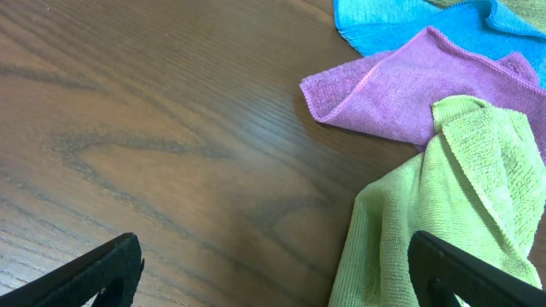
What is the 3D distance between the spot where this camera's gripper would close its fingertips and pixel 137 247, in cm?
4.6

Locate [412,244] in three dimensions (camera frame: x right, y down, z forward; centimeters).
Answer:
(4.8, 3.1, 9.3)

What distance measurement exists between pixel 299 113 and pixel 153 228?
142mm

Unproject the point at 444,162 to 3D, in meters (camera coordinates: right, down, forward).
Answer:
(0.130, 0.008, 0.205)

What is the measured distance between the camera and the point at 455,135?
0.675 feet

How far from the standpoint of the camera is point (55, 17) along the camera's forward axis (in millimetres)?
215

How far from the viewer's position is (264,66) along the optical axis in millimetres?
247

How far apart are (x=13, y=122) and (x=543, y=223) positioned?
43.5 centimetres

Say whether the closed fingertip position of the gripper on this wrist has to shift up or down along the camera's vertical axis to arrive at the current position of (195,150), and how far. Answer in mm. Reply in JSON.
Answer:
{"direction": "up", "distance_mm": 36}

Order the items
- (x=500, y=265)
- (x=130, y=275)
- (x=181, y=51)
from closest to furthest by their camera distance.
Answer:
(x=130, y=275), (x=500, y=265), (x=181, y=51)

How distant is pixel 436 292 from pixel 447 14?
0.32m

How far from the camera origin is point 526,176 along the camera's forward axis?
198 millimetres

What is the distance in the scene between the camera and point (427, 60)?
25.9 cm

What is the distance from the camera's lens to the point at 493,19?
27.4 centimetres

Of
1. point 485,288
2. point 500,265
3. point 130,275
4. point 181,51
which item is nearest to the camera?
point 485,288

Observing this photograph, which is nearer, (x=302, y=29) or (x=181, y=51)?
(x=181, y=51)

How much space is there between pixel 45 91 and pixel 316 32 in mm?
237

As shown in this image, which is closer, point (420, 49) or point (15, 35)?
point (15, 35)

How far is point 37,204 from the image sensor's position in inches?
6.45

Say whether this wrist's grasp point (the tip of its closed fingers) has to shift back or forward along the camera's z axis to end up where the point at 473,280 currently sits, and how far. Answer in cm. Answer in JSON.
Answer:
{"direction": "back", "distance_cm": 2.9}

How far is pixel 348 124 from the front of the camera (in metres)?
0.23

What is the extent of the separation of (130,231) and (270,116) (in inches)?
5.14

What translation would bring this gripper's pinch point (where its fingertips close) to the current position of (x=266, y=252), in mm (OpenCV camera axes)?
(-2, 33, 91)

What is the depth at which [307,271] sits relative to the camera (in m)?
0.19

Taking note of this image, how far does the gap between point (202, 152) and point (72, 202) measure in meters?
0.09

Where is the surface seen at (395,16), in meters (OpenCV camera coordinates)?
(0.139, -0.151, 0.305)

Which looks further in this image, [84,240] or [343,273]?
[343,273]
